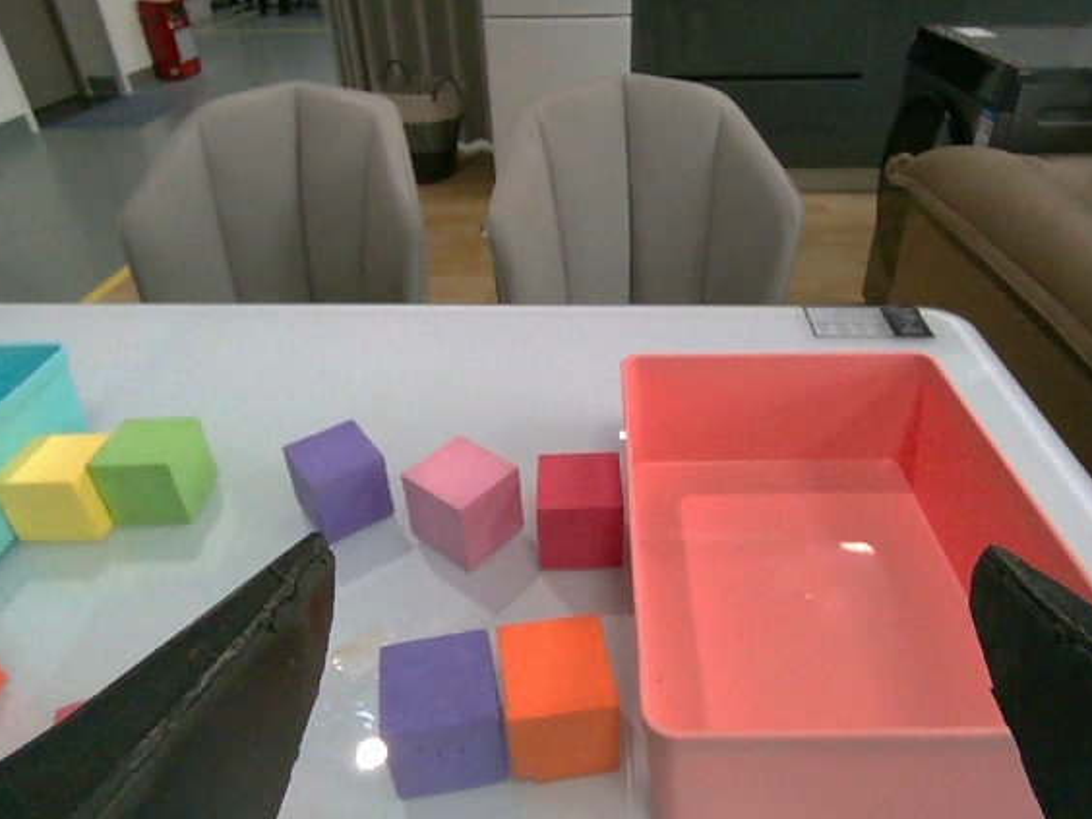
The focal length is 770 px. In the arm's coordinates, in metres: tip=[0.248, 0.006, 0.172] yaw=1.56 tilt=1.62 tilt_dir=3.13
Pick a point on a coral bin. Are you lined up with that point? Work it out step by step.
Coral bin: pixel (841, 781)
Going straight down, the gripper lands: below the image
Offset right in the image ≈ 0.106 m
Offset up in the image ≈ 0.165 m
Image right, in the arm's axes = (cos(yaw), sin(yaw)) = (cos(1.56), sin(1.56)) = (0.011, 1.000)
Image up, in the arm's axes = (-sin(yaw), cos(yaw)) = (-1.000, 0.011)
Move = offset right × image right + offset up × image up = 0.106 × (0.011, 1.000) + 0.165 × (-1.000, 0.011) = (-0.164, 0.108) m
New position = tip + move = (0.248, 0.006) + (-0.164, 0.108) = (0.084, 0.114) m
Length of the move = √((-0.164)² + 0.108²) = 0.196 m
Lined up (within 0.02 m)? 0.196 ≥ 0.02, so no
